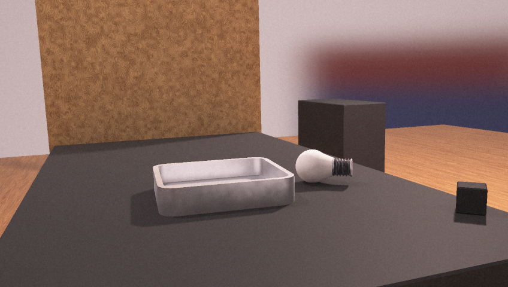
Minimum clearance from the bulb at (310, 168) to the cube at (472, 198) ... 14.1 centimeters
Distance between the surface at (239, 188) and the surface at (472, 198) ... 25.2 centimeters
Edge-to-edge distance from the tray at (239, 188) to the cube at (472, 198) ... 18.0 centimeters
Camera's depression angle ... 9°
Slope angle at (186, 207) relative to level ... 90°
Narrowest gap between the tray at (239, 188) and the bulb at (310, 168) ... 3.2 centimeters
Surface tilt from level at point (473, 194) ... 90°
